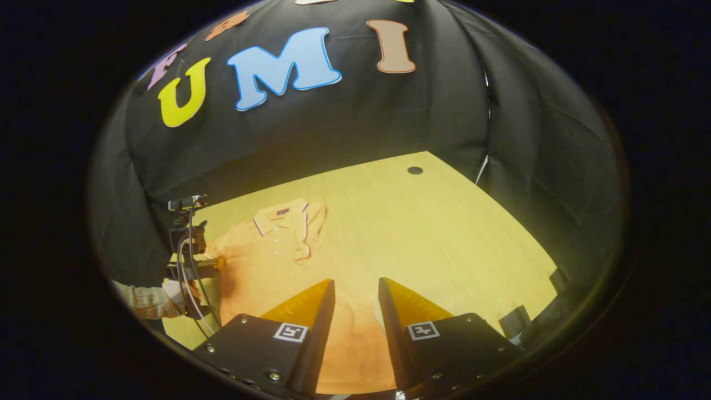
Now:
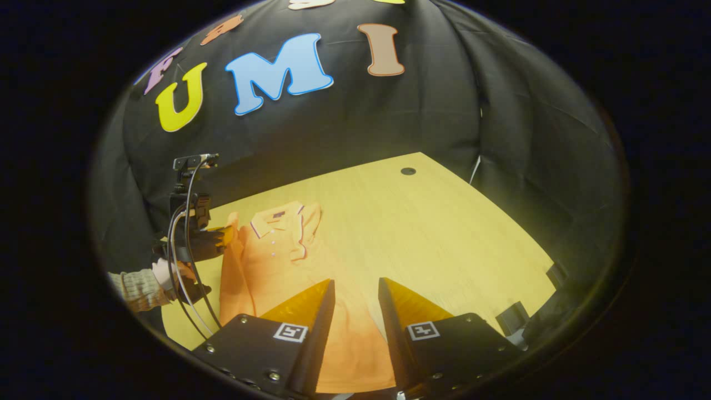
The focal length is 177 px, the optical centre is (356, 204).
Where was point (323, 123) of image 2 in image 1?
[329, 119]
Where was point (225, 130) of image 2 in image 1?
[227, 126]
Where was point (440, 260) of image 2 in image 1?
[446, 263]
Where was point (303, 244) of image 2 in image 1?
[307, 243]
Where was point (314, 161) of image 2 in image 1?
[320, 158]
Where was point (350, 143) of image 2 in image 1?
[356, 140]
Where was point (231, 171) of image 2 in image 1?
[234, 167]
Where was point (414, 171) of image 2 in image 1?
[421, 170]
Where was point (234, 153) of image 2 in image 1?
[238, 148]
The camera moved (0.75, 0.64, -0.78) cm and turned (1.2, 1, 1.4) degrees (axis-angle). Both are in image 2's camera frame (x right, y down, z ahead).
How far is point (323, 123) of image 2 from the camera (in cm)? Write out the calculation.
In image 1: (329, 119)
Lens distortion: too large to triangulate
Depth ≈ 55.1 cm
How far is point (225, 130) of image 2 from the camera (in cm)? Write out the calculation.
In image 1: (227, 126)
Lens distortion: too large to triangulate
Depth ≈ 46.9 cm
